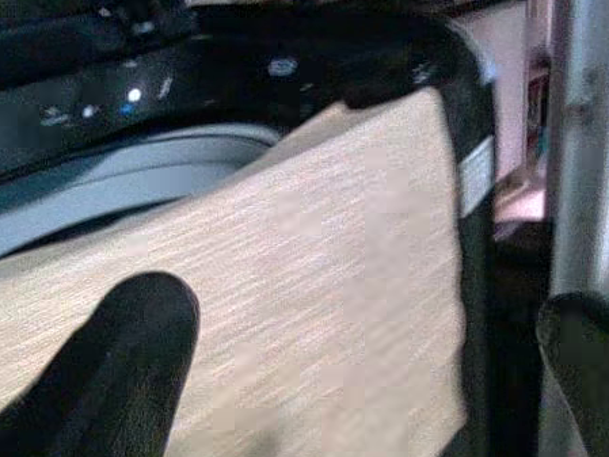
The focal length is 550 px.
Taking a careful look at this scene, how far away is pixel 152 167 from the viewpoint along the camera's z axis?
66.4cm

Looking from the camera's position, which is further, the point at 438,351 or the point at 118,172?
the point at 118,172

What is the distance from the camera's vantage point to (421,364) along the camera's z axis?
1.245 ft

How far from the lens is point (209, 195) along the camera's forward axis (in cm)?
25.5

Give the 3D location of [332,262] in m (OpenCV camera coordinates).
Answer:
(0.015, 0.018, 0.293)

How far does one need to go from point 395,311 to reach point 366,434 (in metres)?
0.080

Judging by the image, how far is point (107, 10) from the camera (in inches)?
22.14

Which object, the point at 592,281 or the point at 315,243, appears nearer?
the point at 315,243

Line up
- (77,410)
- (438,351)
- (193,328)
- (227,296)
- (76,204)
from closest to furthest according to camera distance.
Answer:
(77,410) < (193,328) < (227,296) < (438,351) < (76,204)

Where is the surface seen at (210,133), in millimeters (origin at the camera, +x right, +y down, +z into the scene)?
(-104, -106, 629)

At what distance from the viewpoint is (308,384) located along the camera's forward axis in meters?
0.293

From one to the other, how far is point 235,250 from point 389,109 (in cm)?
14.5

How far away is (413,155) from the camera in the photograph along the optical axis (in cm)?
34.1

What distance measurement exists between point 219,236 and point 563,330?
6.94 inches

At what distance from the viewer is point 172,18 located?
0.603 meters

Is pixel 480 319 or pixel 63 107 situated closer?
pixel 480 319

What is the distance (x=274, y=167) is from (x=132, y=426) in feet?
0.690

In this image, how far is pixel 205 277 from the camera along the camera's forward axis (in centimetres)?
24.0

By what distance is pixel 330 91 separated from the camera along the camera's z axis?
48.5cm

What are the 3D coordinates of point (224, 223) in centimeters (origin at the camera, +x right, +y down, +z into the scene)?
(-3.6, -0.2, 25.2)

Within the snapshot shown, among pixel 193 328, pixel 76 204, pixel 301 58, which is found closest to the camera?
pixel 193 328

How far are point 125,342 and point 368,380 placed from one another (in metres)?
0.277

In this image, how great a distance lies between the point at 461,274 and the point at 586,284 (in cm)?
20.6
